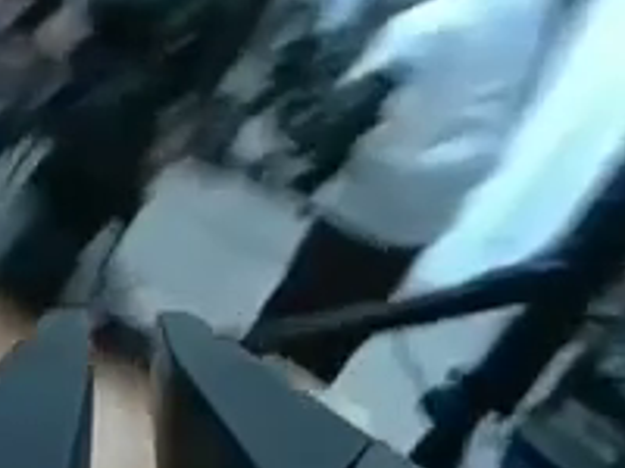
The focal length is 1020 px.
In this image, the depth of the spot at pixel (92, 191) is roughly 80.4 cm.
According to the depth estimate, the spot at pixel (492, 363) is 90.5 cm from the camera.
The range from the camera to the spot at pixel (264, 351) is 87.4 cm.
